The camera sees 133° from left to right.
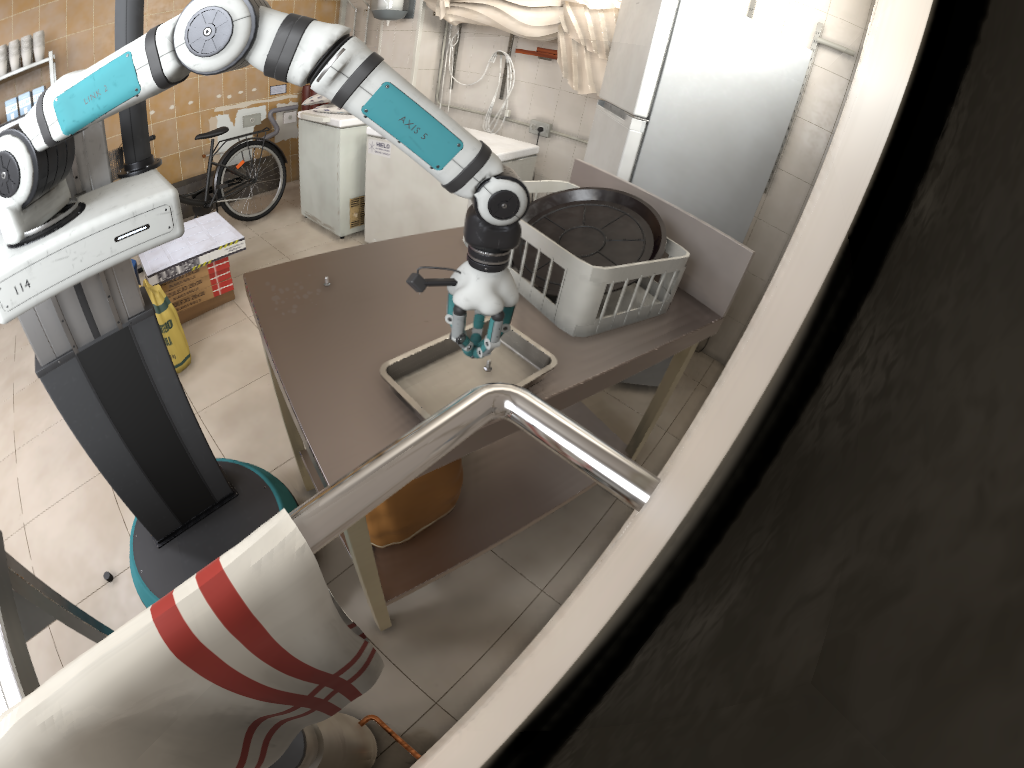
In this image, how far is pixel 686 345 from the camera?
41.55 inches

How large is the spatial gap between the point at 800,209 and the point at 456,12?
233.1 centimetres

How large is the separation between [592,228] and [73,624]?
148.8 centimetres

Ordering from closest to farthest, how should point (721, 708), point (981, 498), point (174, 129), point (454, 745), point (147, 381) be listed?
point (454, 745), point (981, 498), point (721, 708), point (147, 381), point (174, 129)

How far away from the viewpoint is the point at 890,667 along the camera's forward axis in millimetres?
93

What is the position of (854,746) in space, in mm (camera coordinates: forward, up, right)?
(80, -122, 116)

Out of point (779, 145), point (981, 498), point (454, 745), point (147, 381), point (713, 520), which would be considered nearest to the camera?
point (713, 520)

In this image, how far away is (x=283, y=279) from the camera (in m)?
0.912

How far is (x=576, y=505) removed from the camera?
1612 mm

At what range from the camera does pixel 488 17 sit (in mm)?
1985

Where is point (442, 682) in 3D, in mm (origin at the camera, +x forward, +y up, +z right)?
(1065, -861, -200)

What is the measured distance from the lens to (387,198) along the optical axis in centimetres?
252.6

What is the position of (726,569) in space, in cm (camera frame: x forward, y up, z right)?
(39.7, -19.4, 22.4)

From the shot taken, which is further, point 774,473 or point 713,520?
point 774,473

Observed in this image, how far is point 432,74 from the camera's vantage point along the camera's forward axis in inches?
106.22

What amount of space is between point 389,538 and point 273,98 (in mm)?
3999

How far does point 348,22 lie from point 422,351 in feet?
13.764

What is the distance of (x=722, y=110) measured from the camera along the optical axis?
1249 millimetres

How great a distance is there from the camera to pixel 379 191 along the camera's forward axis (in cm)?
252.6

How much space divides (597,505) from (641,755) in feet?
4.697

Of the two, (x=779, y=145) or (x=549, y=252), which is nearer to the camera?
(x=549, y=252)

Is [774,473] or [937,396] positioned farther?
[774,473]

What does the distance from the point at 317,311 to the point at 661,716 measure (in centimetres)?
87.6
